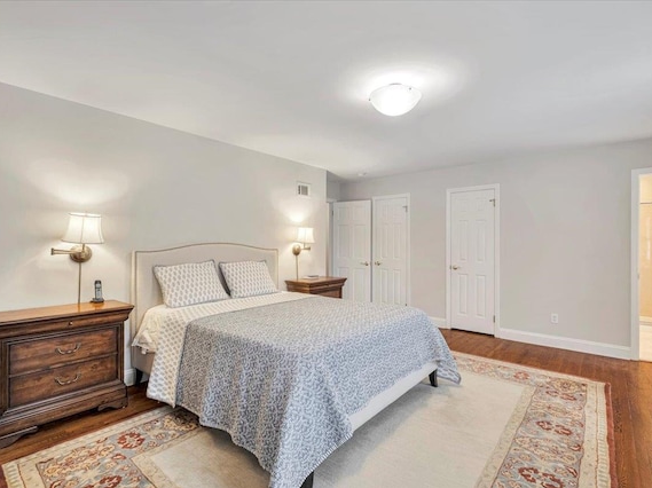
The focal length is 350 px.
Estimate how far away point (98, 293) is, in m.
2.783
